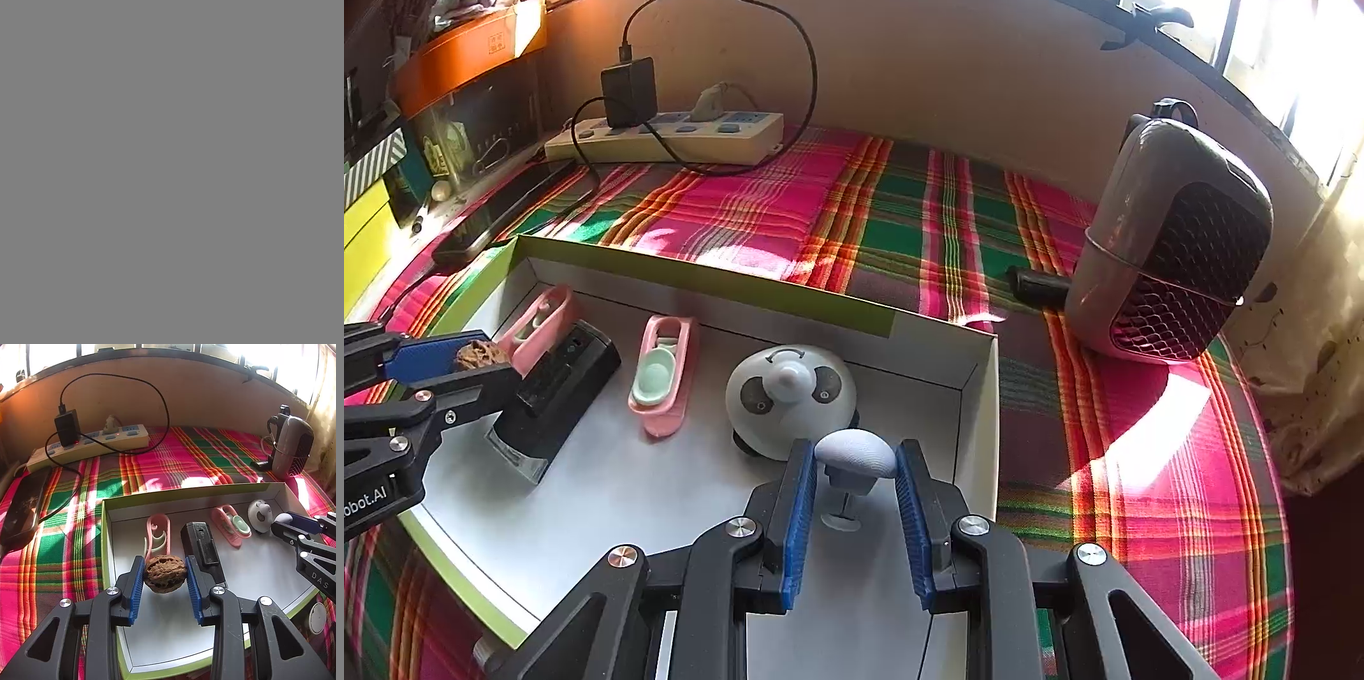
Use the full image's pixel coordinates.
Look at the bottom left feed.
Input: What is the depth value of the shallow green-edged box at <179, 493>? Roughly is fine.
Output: 16 cm
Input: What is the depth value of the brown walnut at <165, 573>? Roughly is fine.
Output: 10 cm
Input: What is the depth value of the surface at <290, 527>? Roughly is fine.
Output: 14 cm
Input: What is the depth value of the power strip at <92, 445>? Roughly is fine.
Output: 24 cm
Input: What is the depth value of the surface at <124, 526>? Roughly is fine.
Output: 16 cm
